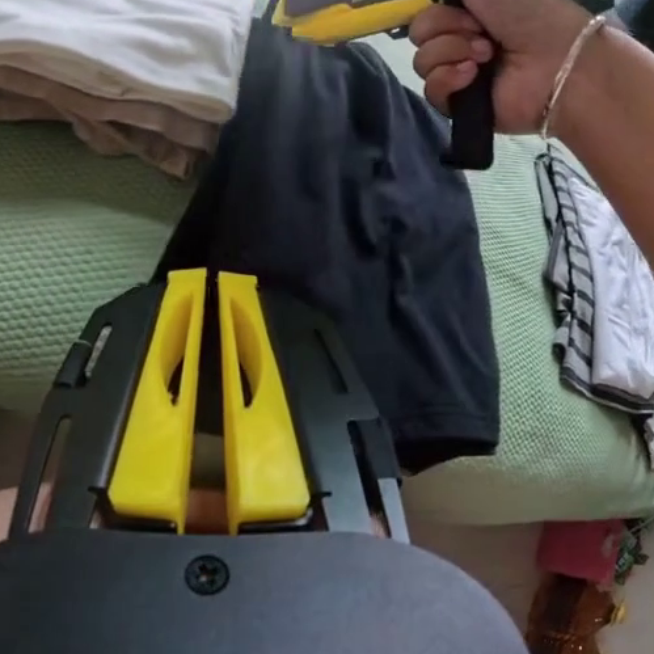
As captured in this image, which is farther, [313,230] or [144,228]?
[313,230]

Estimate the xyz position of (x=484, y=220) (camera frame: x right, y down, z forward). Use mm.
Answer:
(216, -133, 470)

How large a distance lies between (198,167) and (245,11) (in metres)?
0.176

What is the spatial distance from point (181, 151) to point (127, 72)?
74 millimetres

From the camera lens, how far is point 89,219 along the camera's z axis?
0.754ft

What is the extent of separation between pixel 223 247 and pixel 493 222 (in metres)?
0.389

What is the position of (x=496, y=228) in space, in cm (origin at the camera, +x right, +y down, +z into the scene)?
(23.6, -12.5, 47.9)

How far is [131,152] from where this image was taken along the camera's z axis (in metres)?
0.248

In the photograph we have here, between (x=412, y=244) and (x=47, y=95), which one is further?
(x=412, y=244)

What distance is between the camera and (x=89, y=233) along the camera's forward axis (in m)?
0.228

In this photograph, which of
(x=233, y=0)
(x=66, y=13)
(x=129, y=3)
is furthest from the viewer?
(x=233, y=0)

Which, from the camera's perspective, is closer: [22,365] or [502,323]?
[22,365]

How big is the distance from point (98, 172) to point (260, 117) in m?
0.147

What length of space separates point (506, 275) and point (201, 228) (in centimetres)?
39.0

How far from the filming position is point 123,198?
9.80 inches

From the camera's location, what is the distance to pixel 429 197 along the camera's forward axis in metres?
0.392

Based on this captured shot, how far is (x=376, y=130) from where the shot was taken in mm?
357

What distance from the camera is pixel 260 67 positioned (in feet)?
0.971

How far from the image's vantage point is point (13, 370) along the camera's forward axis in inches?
7.77

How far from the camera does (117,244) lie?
0.778 feet

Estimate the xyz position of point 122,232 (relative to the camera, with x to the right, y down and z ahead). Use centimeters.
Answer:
(-15.2, -7.2, 24.2)

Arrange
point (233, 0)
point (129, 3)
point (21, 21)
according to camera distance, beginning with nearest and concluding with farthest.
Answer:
point (21, 21), point (129, 3), point (233, 0)

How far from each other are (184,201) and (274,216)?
0.077 metres
